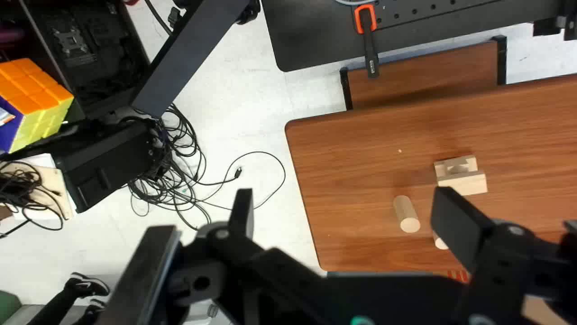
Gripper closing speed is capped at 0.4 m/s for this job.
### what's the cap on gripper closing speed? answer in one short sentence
The gripper closing speed is capped at 0.4 m/s.

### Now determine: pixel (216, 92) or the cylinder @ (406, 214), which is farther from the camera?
pixel (216, 92)

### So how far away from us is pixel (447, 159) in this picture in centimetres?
56.3

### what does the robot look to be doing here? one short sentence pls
It seems to be handling small wooden pieces on a brown wood-look tabletop.

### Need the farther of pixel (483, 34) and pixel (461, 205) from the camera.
pixel (483, 34)

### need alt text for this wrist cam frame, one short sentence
A black gripper over a brown table with small wooden pieces, beside a white floor strewn with black cables.

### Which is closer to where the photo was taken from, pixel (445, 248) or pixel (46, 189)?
pixel (445, 248)

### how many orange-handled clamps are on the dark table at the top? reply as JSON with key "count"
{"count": 1}

